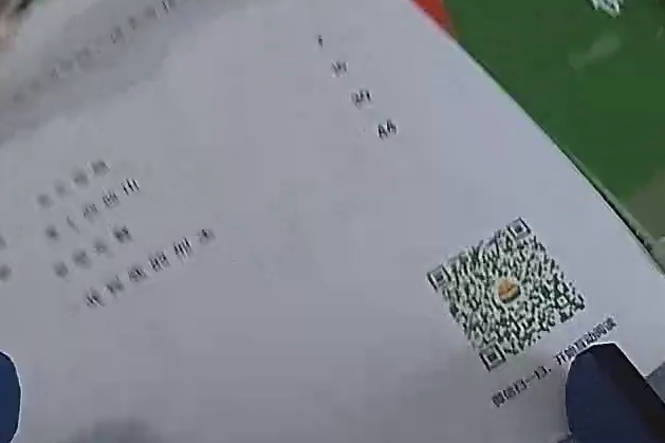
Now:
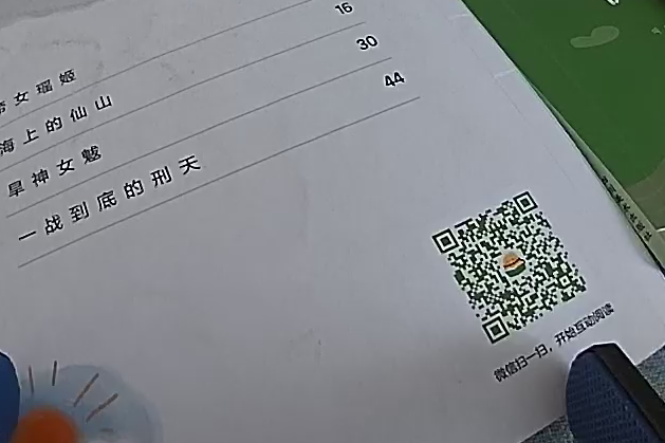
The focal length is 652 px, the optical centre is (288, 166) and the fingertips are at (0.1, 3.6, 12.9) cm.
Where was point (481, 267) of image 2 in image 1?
[476, 298]
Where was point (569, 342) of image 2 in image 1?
[569, 361]
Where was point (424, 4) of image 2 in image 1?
[416, 52]
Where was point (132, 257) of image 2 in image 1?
[162, 321]
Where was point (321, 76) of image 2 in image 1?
[320, 137]
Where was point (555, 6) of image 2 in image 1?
[554, 27]
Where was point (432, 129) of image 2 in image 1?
[425, 172]
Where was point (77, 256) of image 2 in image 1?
[115, 325]
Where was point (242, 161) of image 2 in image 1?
[252, 225]
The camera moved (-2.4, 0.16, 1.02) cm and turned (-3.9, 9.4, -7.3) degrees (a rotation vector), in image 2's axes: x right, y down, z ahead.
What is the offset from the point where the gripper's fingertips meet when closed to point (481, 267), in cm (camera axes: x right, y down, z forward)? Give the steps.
Same point in image 1: (476, 298)
Lens distortion: small
Without the rotation = (476, 298) rotated by (3.9, -9.4, 7.3) degrees = (349, 264)
Disparity in x = 349 - 481 = -132 px
Pixels from centre = 349 - 288 = 61 px
Depth = (focal length * move right - pixels from centre * move ahead) / disparity = (652 * (-2.4) - 61 * 1.02) / (-132) = (-1564.8 - 62.22) / (-132) = -1627.02 / (-132) = 12.3 cm
Right of the camera ≈ 3.8 cm
Down from the camera ≈ 2.0 cm
From the fingertips = (right, down, depth) - fingertips = (3.8, 2.0, 12.3) - (0.1, 3.6, 12.9) = (3.7, -1.6, -0.6) cm
Between the fingers? maybe
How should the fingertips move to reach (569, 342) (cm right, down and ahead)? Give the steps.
Same point in image 1: (569, 361)
Lens distortion: large, but it mostly cancels out here
Without the rotation = (569, 361) rotated by (3.9, -9.4, 7.3) degrees = (424, 330)
Disparity in x = 424 - 569 = -145 px
Pixels from centre = 424 - 288 = 136 px
Depth = (focal length * move right - pixels from centre * move ahead) / disparity = (652 * (-2.4) - 136 * 1.02) / (-145) = (-1564.8 - 138.72) / (-145) = -1703.52 / (-145) = 11.7 cm
Right of the camera ≈ 5.6 cm
Down from the camera ≈ 3.5 cm
From the fingertips = (right, down, depth) - fingertips = (5.6, 3.5, 11.7) - (0.1, 3.6, 12.9) = (5.5, -0.1, -1.2) cm
Between the fingers? no
